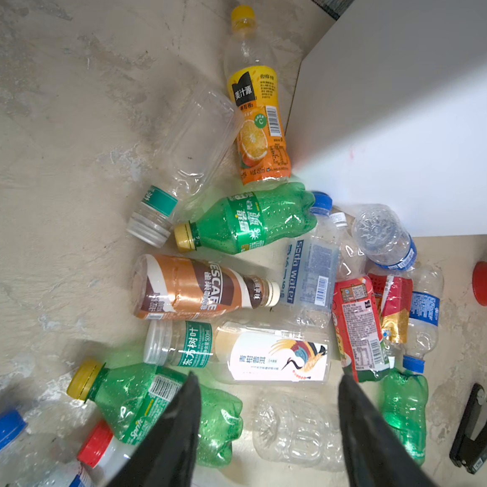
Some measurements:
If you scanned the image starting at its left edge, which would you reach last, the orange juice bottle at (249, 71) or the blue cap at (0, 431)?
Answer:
the orange juice bottle
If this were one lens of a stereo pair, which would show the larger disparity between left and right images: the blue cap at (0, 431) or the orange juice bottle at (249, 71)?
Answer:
the blue cap
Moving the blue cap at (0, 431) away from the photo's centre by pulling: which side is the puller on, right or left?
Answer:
left
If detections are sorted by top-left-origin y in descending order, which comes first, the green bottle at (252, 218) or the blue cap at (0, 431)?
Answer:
the blue cap
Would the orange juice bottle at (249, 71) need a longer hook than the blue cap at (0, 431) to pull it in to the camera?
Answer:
yes
